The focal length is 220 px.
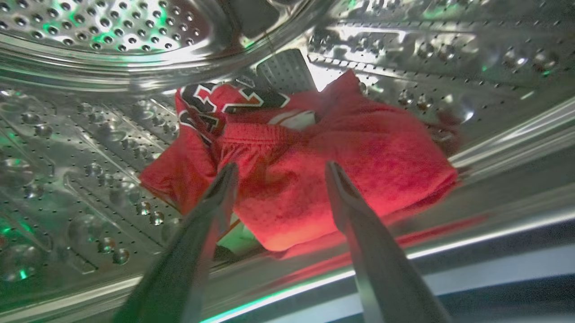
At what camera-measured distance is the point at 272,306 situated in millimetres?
119

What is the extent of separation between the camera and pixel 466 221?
10.0cm

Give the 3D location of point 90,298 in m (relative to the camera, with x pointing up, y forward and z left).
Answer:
(-0.076, 0.111, 0.103)

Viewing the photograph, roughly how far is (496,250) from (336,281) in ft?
0.243

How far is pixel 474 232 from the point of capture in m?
0.096

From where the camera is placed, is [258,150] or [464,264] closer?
[464,264]

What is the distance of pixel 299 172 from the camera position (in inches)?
5.25

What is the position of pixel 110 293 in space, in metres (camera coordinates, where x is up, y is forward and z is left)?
(-0.077, 0.117, 0.097)

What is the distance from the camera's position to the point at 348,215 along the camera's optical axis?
77 millimetres

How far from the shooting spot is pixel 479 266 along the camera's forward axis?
93mm

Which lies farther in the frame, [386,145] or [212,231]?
[386,145]

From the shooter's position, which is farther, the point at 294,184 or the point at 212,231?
the point at 294,184

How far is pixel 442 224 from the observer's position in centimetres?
10.5

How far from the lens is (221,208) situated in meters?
0.086

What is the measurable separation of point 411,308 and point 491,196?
8.8 centimetres

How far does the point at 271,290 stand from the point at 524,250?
0.119 meters

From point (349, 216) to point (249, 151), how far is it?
0.090 meters
